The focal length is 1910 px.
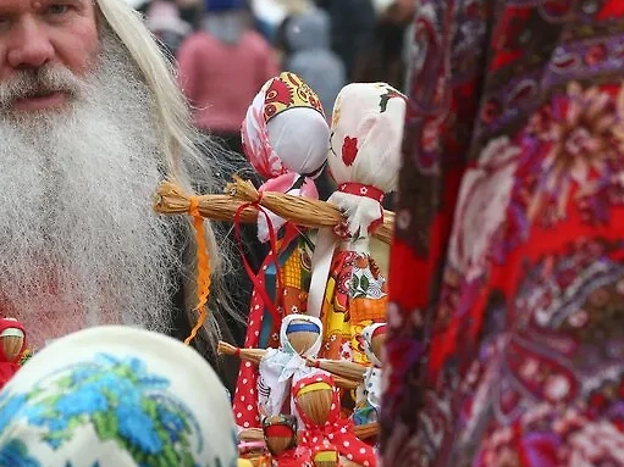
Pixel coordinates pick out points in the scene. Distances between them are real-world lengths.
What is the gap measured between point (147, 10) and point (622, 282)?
12.0 meters

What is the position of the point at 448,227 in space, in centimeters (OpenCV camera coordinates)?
(12, -1, 167)

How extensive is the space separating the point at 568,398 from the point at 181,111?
7.31 ft

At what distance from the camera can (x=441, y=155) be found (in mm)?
1653

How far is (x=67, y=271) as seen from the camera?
11.1 ft

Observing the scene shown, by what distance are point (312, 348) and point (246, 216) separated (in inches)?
11.3

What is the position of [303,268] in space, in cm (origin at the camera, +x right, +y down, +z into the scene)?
(-1, 6, 300)

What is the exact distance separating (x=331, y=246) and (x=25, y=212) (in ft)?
2.33

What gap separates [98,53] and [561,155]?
2089mm

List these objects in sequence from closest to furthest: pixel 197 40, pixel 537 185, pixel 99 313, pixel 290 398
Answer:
1. pixel 537 185
2. pixel 290 398
3. pixel 99 313
4. pixel 197 40

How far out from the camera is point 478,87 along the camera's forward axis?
5.38ft

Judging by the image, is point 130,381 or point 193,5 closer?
point 130,381

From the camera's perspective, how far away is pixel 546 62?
1578 mm

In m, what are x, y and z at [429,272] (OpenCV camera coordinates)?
(0.10, 0.03, 1.67)

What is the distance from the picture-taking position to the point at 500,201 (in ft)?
5.19

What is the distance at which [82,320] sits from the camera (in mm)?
3287

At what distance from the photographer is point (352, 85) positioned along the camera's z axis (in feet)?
10.1

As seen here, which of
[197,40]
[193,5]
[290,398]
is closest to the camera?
[290,398]

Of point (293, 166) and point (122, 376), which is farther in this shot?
point (293, 166)

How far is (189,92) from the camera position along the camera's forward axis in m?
9.72

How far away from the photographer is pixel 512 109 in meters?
1.59

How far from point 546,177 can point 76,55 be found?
201 centimetres

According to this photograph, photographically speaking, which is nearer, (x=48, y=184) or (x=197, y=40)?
(x=48, y=184)
